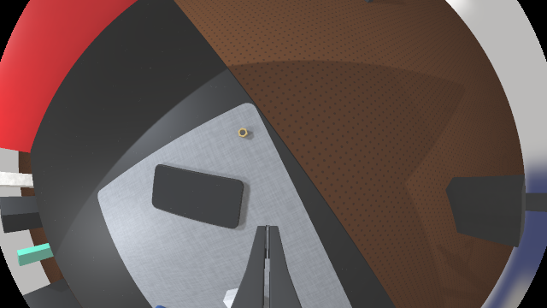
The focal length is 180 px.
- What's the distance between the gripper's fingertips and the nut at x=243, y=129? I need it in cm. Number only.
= 16
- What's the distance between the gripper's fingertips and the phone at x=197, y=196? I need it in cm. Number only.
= 16
